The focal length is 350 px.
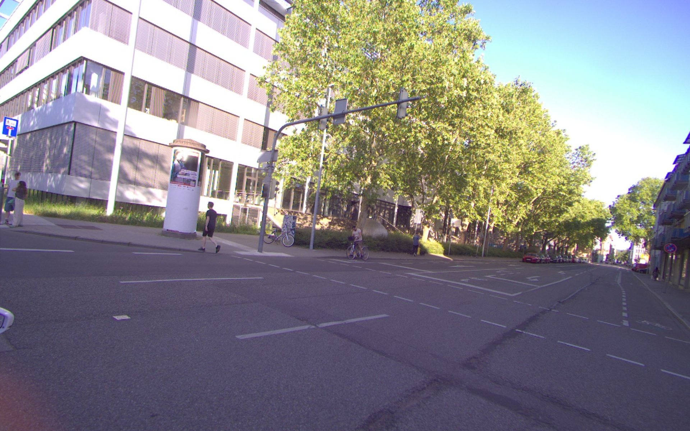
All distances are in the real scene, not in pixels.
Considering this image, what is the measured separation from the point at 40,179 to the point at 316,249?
819 inches

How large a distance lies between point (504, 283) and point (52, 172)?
28.7 m

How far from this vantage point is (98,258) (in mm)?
8563

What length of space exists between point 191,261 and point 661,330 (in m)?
12.9

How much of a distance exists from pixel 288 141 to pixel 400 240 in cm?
1093

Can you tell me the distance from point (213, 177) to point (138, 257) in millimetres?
20850

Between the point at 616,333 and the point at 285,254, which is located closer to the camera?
the point at 616,333

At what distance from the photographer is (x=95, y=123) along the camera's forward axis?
21825 millimetres

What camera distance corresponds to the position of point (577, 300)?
13.2 metres

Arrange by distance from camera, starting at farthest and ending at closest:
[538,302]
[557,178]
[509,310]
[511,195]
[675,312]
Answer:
[557,178], [511,195], [675,312], [538,302], [509,310]

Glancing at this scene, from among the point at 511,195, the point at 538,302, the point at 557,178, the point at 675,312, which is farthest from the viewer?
the point at 557,178

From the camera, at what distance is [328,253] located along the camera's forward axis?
18.3m

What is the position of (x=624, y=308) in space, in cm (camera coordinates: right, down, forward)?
(995, 288, 1272)

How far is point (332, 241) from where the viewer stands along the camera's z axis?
68.1 ft

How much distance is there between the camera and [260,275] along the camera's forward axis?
9098 millimetres

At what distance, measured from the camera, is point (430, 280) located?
12689 mm

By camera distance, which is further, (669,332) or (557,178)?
(557,178)

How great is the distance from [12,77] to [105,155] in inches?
938

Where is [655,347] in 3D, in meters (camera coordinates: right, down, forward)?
(6.27, 2.40, 7.19)

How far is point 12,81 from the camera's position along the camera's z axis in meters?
33.8

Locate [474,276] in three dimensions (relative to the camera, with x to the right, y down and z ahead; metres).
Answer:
(5.92, 2.30, 16.46)

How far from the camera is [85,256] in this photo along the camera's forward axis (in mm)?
8607

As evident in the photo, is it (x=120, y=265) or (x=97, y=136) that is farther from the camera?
(x=97, y=136)
